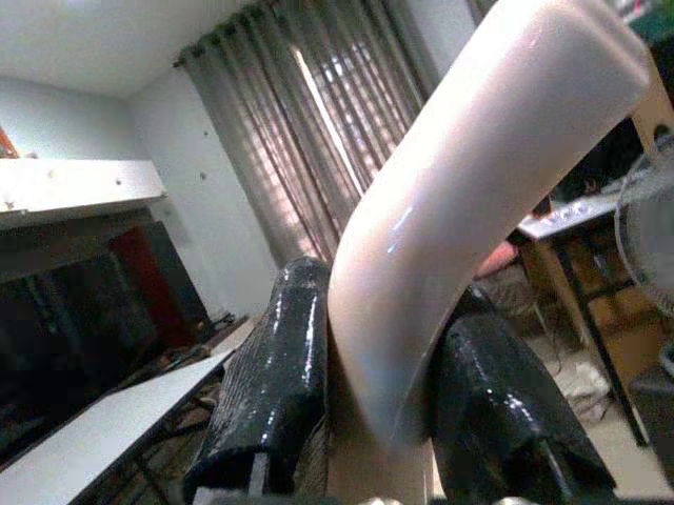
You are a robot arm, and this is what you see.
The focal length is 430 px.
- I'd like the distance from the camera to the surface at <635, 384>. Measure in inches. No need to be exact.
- around 37 inches
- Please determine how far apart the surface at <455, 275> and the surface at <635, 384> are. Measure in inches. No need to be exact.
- around 44 inches
